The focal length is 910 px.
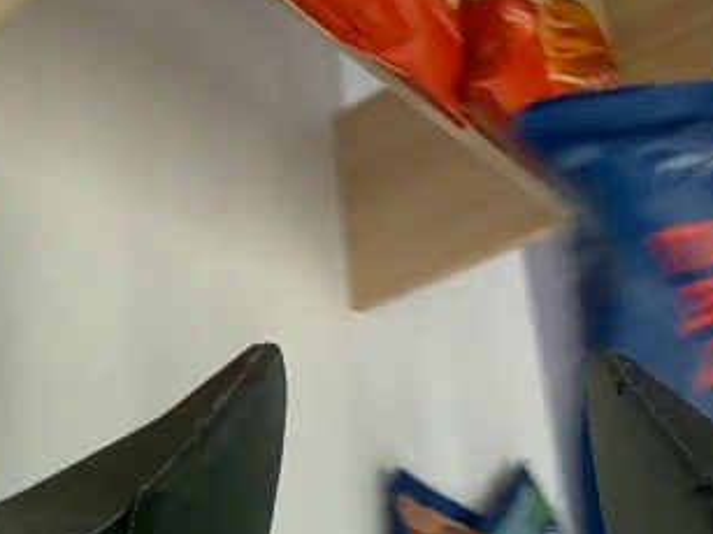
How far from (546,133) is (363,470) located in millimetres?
485

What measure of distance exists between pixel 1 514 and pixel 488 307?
0.885 metres

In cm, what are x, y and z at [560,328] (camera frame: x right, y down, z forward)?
(25.0, 7.5, 108.3)

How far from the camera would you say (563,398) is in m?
1.025

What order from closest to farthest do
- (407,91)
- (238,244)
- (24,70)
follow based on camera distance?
(407,91)
(24,70)
(238,244)

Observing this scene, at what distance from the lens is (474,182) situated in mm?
710

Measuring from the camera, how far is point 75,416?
51.2cm

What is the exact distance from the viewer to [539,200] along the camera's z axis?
66.5cm

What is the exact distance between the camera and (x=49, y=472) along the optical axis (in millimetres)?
488

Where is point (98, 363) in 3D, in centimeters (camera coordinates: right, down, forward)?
(-14.6, 5.5, 53.7)

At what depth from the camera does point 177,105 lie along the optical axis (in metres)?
0.676

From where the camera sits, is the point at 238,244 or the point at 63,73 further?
the point at 238,244

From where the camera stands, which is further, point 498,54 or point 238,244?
point 238,244

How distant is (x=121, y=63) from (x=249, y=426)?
0.565m

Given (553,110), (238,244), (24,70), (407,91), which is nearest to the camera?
(553,110)

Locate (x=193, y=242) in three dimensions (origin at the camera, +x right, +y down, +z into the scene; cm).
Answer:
(-10.9, -1.7, 63.6)

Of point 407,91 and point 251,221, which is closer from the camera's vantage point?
point 407,91

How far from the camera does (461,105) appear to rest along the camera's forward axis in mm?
491

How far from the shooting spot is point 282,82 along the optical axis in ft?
2.608

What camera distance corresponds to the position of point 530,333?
1017 millimetres

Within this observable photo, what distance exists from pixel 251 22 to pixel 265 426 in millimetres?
701

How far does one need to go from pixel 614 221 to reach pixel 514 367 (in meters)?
0.720

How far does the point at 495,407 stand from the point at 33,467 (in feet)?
1.671
